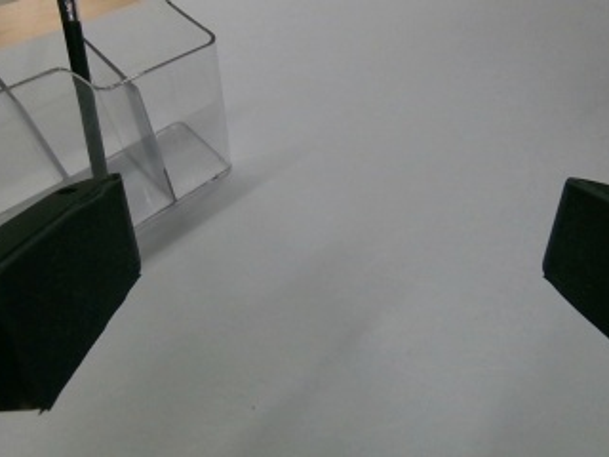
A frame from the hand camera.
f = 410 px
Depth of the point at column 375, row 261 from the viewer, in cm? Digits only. 22.5
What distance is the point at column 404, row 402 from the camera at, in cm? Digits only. 18.4
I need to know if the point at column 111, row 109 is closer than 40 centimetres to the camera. Yep.
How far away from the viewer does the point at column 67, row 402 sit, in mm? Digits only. 179
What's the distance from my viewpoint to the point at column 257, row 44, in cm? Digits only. 33.5
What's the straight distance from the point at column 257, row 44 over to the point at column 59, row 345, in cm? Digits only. 31.7
